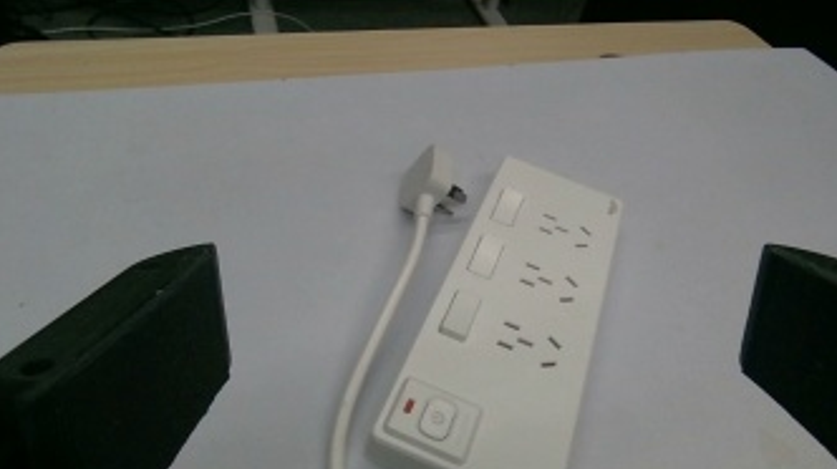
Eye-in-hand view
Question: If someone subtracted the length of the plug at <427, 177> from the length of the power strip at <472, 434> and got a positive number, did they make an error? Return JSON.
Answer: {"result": "no"}

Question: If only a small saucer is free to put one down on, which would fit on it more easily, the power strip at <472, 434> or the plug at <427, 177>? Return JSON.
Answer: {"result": "the plug"}

